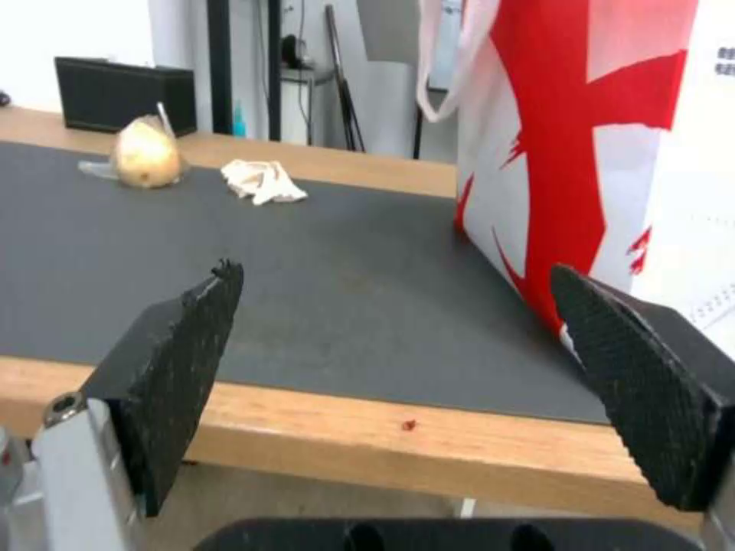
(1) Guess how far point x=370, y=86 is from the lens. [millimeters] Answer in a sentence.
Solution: Point x=370, y=86 has a depth from the camera of 2652 mm.
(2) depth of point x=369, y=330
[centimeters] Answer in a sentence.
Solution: The z-distance from the camera to point x=369, y=330 is 28.9 cm.
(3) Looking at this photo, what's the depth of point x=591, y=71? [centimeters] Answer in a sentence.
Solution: The z-distance from the camera to point x=591, y=71 is 22.7 cm.
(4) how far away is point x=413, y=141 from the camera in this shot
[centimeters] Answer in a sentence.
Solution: Point x=413, y=141 is at a depth of 275.6 cm.
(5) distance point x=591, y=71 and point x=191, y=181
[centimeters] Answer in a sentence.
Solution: Point x=191, y=181 lies at a distance from point x=591, y=71 of about 47.3 cm.
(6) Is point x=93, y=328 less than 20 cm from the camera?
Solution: no
